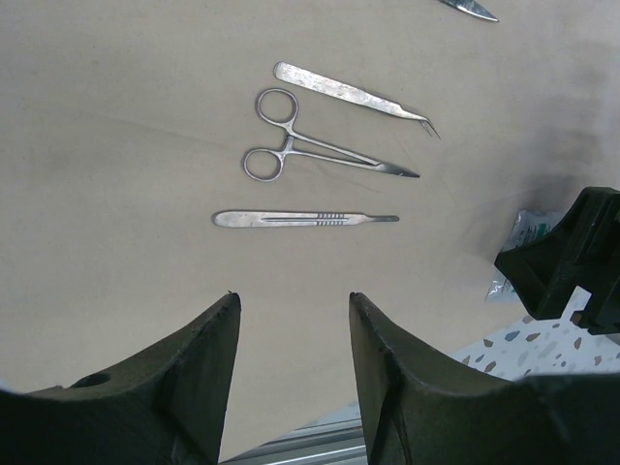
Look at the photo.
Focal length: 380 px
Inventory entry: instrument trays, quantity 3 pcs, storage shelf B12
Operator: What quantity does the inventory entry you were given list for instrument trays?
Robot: 3 pcs
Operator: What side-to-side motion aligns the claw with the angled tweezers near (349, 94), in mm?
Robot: right: 30 millimetres
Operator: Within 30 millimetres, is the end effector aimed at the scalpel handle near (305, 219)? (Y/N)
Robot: N
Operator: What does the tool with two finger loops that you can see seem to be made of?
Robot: Shiny metal
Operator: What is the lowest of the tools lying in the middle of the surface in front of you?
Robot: A scalpel handle
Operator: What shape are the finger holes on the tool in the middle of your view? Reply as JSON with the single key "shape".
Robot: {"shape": "oval"}
